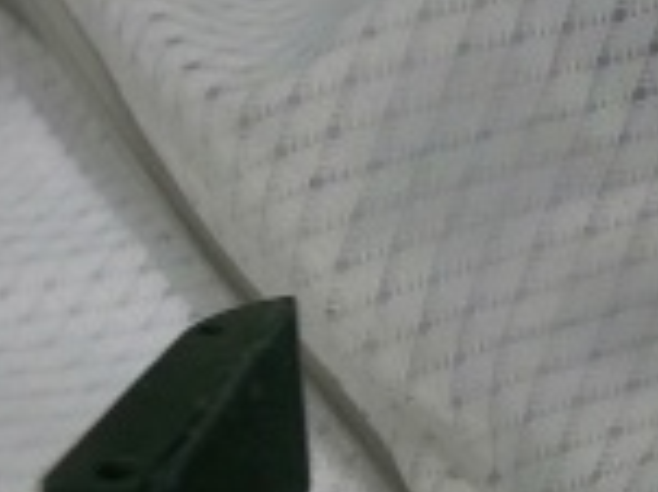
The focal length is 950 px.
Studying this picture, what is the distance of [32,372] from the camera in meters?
0.17

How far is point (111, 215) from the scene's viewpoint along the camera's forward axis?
0.19 meters

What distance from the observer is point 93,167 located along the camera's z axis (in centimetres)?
19.7

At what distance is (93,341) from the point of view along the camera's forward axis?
0.569 feet

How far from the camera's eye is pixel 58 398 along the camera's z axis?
16.7 centimetres
